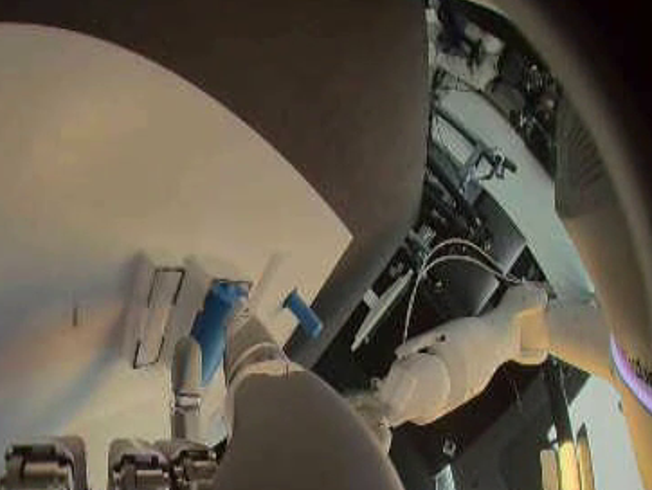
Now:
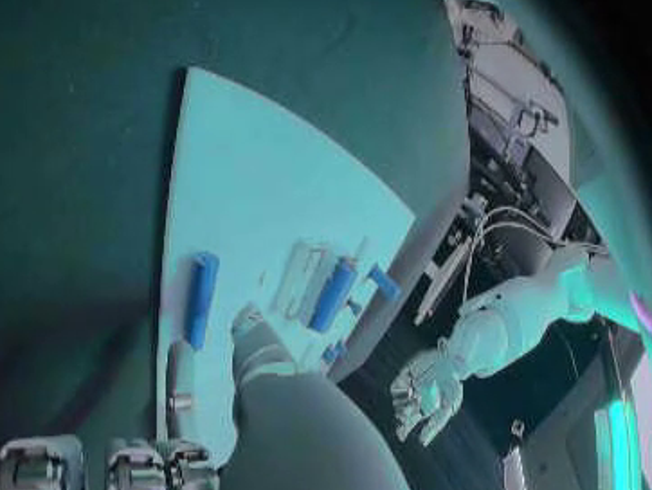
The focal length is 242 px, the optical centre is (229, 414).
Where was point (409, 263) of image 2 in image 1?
[339, 296]
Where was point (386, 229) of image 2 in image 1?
[309, 249]
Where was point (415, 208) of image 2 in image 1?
[354, 230]
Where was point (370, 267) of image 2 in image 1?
[284, 295]
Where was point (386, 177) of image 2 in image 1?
[308, 173]
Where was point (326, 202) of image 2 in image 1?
[192, 194]
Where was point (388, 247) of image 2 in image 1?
[312, 275]
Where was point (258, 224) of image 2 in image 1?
[44, 236]
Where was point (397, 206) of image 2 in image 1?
[326, 220]
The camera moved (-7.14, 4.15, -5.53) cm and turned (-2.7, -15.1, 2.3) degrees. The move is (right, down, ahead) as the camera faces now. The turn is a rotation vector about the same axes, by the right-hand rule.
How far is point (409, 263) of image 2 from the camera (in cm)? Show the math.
In image 1: (339, 296)
Lens distortion: too large to triangulate
Estimated depth ≈ 38.5 cm
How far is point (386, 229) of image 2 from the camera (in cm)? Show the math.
In image 1: (309, 249)
Lens distortion: too large to triangulate
Estimated depth ≈ 23.1 cm
